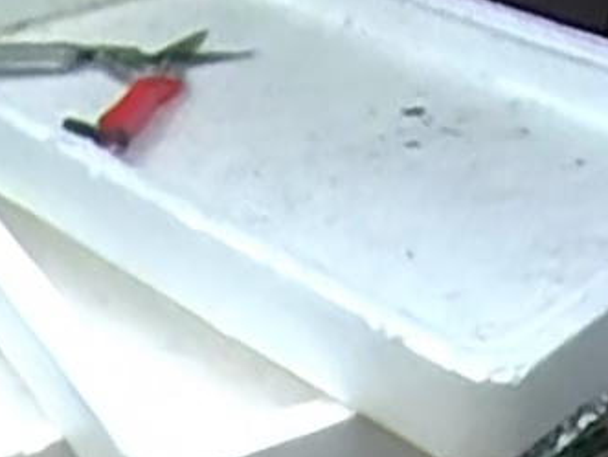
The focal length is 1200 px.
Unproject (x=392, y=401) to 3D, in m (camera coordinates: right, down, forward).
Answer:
(0.031, 0.061, 0.420)

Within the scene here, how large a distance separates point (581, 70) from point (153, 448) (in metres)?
0.302

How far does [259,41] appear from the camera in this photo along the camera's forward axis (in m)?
0.718

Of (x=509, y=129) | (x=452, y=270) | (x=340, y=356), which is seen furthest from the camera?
(x=509, y=129)

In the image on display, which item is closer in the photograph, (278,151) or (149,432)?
(149,432)

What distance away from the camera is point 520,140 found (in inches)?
24.60

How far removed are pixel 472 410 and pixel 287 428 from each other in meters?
0.103

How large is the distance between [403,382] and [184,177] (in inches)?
7.75

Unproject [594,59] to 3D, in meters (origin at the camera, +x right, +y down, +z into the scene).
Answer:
(0.152, -0.088, 0.636)

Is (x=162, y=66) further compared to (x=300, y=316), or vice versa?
(x=162, y=66)

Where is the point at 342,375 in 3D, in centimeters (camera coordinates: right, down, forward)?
(1.4, 5.4, 43.4)

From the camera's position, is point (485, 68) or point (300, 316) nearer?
point (300, 316)

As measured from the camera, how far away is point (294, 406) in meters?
0.473

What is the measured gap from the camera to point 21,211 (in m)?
0.562

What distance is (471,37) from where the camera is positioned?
0.702 meters

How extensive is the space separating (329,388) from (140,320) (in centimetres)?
13.4

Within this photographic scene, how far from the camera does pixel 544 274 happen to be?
1.629 ft

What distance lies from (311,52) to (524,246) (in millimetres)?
246

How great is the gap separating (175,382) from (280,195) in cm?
9.9

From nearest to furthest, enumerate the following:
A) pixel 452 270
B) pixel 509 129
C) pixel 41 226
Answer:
pixel 452 270 < pixel 41 226 < pixel 509 129

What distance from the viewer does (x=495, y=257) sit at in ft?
1.667

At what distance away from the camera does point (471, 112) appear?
2.167 feet

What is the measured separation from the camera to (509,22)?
2.221 feet
